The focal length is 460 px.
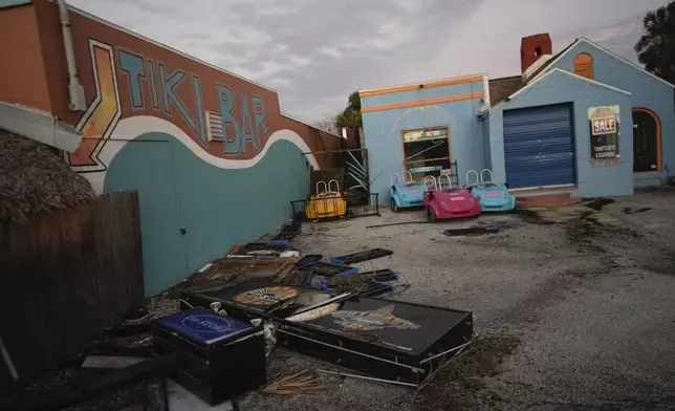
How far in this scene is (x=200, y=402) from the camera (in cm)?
358

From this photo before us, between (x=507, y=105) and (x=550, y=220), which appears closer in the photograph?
(x=550, y=220)

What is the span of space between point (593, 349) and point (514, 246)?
4.43 meters

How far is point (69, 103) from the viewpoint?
5414 mm

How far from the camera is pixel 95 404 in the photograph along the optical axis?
141 inches

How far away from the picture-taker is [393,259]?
8.16 m

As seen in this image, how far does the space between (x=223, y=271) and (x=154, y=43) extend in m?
3.85

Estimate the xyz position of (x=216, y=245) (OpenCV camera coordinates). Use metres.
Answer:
(-2.34, 0.78, 8.88)

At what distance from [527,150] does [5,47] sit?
13.1 metres

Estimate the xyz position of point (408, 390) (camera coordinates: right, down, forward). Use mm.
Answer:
(555, 1452, 3609)

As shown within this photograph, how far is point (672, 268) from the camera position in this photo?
6.41 metres

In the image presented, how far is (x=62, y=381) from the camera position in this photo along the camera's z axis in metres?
4.02

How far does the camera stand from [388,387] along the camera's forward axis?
3688 millimetres

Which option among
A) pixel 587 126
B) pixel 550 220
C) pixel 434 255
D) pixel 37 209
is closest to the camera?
pixel 37 209

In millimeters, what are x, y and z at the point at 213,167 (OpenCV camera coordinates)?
(-2403, -740, 8898)

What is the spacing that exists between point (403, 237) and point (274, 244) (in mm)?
2791

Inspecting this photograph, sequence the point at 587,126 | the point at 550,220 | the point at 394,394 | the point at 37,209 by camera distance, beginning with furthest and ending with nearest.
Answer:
the point at 587,126
the point at 550,220
the point at 37,209
the point at 394,394

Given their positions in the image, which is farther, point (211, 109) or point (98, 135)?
point (211, 109)

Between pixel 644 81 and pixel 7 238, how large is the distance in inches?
747

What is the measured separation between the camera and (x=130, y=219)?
5.77 metres

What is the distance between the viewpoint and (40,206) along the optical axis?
4297mm

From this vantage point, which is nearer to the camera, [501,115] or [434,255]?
[434,255]

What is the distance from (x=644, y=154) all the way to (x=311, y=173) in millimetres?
11781
